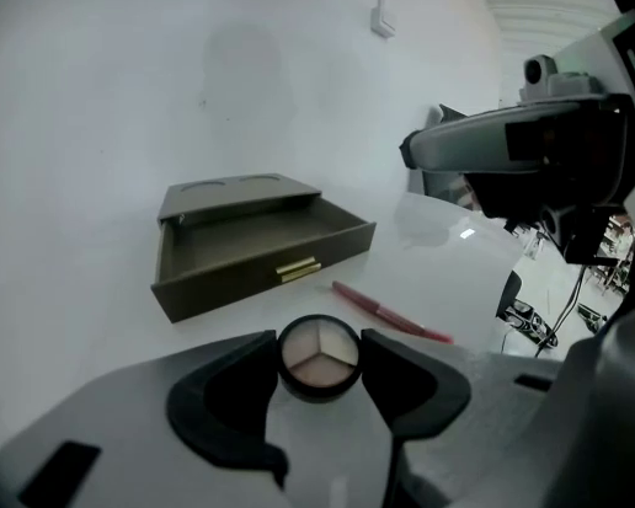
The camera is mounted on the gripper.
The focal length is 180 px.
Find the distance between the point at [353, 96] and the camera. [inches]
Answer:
I'd estimate 17.8 in.
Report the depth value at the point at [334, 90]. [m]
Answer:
The depth is 0.415 m.
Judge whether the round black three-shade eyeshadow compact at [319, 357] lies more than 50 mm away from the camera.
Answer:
Yes.
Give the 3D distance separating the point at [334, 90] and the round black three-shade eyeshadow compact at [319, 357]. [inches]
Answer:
Roughly 24.1 in.
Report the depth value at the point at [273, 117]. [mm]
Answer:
The point at [273, 117] sits about 386 mm away.
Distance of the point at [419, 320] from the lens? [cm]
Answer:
It's roughly 14.9 cm from the lens.
